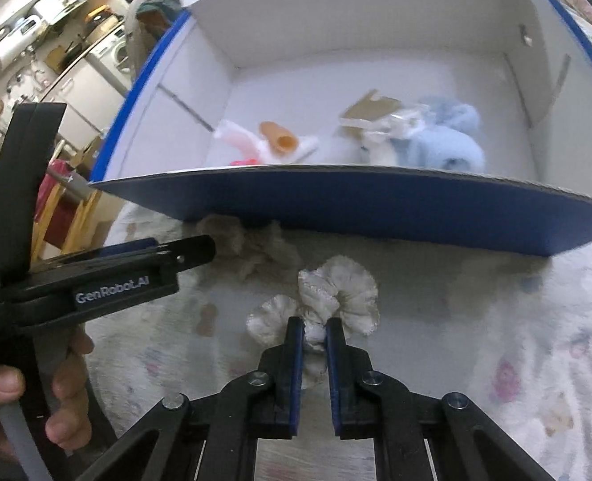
<question>If I'm looking through this camera, how far away is the patterned white bedspread near (538, 349)?
(a) 11.0 centimeters
(b) 18.3 centimeters
(c) 50.2 centimeters
(d) 30.3 centimeters</question>
<answer>a</answer>
<question>Looking at this photo, what's the depth of the light blue plush near (447, 144)?
(a) 4.1 centimeters
(b) 2.3 centimeters
(c) 13.4 centimeters
(d) 7.4 centimeters</question>
<answer>c</answer>
<question>How far is the blue-and-white box near (362, 211) away from the light blue plush near (447, 144)?
(a) 14.8 centimeters
(b) 31.7 centimeters
(c) 7.0 centimeters</question>
<answer>c</answer>
<question>Camera-to-cream fluffy scrunchie near (338, 289) range?
(a) 2.2 centimeters
(b) 7.1 centimeters
(c) 12.7 centimeters
(d) 4.0 centimeters</question>
<answer>c</answer>
